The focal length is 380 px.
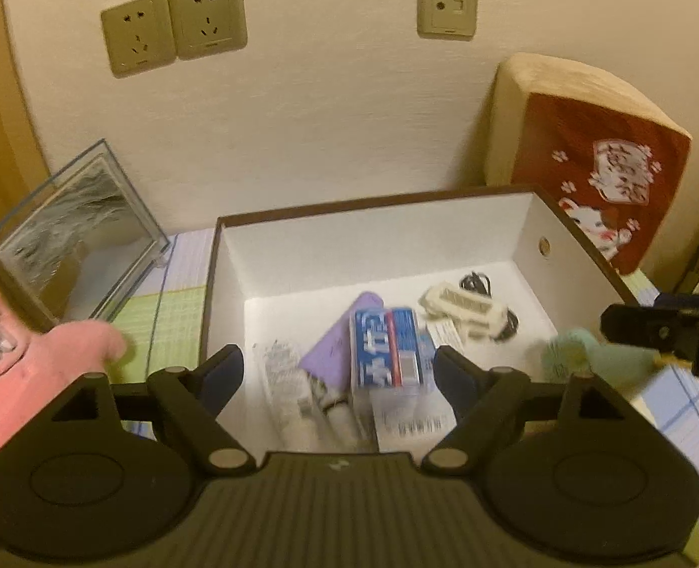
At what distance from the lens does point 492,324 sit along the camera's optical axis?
0.350 meters

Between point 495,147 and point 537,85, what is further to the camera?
point 495,147

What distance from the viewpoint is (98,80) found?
32.8cm

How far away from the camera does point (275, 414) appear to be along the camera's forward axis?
12.10 inches

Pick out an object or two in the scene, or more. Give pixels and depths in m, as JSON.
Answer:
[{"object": "open box", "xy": [374, 233], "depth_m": 0.377}, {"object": "toothpaste pack", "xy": [387, 349], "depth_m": 0.287}]

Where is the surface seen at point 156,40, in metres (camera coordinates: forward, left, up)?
(0.321, 0.221, 0.276)

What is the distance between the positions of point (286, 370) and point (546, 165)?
0.347 meters

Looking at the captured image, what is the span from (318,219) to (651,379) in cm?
31.9

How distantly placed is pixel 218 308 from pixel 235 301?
0.074 metres

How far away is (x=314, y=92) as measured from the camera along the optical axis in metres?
0.421

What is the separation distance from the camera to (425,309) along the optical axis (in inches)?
15.77

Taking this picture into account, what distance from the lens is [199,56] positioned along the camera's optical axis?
13.85 inches

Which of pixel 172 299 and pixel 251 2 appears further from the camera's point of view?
pixel 172 299

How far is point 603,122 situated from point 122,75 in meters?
0.545

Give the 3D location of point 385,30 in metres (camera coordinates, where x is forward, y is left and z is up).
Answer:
(0.382, -0.046, 0.309)

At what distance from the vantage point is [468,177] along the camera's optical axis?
563 millimetres

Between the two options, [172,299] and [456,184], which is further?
[456,184]

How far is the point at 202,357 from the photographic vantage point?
23.3cm
